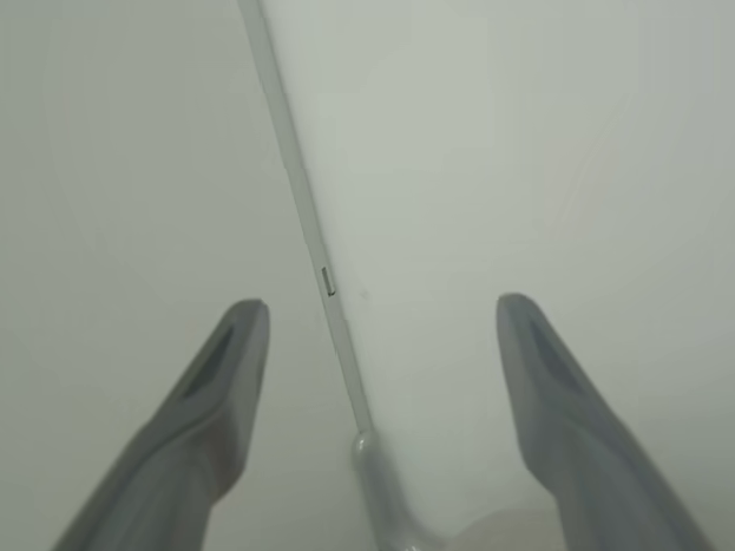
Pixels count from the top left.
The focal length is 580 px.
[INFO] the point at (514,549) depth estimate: 398 mm
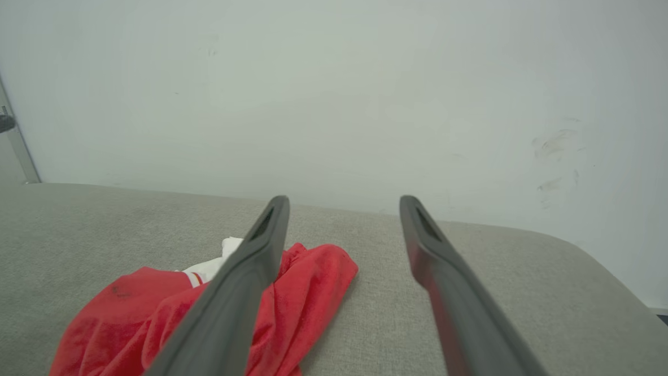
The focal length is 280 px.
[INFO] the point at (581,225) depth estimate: 607 mm
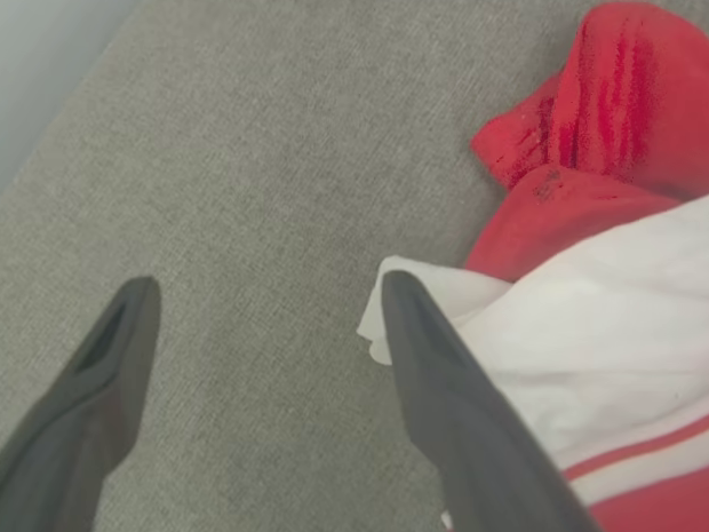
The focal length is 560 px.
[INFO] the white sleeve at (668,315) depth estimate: 158 mm
